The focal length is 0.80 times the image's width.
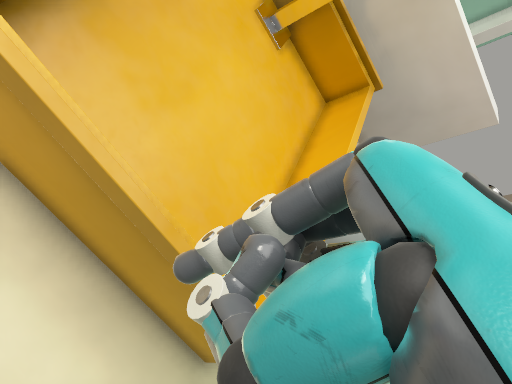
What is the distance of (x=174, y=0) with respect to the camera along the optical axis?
0.841 metres

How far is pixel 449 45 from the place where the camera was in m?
1.183

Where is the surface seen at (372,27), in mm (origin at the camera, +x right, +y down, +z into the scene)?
(346, -489, 1225)

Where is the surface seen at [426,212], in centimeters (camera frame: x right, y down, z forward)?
(2.5, 0.3, 6.2)

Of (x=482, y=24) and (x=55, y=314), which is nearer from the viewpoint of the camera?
(x=55, y=314)

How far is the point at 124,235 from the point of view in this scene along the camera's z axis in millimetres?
540

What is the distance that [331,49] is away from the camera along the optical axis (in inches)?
46.59

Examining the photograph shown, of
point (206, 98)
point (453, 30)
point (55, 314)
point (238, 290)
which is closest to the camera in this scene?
point (238, 290)

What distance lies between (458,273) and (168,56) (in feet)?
2.661

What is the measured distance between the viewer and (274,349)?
0.061 meters

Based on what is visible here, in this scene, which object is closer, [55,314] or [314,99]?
[55,314]

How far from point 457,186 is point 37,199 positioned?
592 millimetres

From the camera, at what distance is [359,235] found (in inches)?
36.94

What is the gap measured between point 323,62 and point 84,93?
78.2 cm

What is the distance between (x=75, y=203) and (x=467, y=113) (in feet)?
3.940

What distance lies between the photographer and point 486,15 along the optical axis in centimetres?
179.5

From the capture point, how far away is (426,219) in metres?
0.061

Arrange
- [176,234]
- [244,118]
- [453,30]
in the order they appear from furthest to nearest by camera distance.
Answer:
[453,30]
[244,118]
[176,234]

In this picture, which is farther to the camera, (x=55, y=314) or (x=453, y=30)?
(x=453, y=30)

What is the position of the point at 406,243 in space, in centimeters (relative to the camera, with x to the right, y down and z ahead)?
(2.2, 0.8, 6.1)

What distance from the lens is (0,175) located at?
0.529m

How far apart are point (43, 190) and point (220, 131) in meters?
0.401
